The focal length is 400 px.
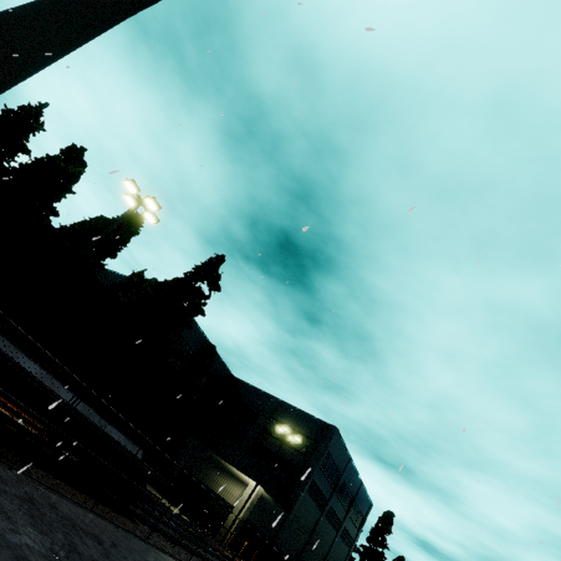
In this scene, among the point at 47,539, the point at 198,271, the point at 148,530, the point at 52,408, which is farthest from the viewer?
the point at 198,271

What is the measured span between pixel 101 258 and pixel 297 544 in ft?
117

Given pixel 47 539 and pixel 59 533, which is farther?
pixel 59 533

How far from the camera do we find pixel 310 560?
46086 millimetres

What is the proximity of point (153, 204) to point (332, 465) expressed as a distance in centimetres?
3877

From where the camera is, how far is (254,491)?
1271 inches

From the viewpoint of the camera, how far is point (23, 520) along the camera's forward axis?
236 inches

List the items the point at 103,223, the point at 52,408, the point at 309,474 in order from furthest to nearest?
the point at 309,474 → the point at 103,223 → the point at 52,408

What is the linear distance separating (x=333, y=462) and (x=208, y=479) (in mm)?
16124

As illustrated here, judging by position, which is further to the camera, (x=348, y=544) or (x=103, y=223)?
(x=348, y=544)

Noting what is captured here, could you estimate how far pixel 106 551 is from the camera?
25.3ft

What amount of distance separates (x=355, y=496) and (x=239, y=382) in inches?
851

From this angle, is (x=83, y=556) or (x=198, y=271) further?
(x=198, y=271)

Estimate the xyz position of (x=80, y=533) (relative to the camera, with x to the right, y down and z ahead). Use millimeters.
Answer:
(-3797, 4780, 7544)

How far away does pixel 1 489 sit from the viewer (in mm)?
6524

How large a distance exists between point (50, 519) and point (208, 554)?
15.8 metres

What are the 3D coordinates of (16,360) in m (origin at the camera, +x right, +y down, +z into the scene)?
(-6.00, 1.81, 8.99)

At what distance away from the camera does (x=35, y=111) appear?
36132 mm

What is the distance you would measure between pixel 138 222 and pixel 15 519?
3058cm

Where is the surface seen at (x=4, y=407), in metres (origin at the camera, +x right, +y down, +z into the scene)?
(-9.26, 4.25, 13.28)

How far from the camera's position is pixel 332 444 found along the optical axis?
4427 cm

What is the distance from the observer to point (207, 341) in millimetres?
47983

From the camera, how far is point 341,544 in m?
53.1
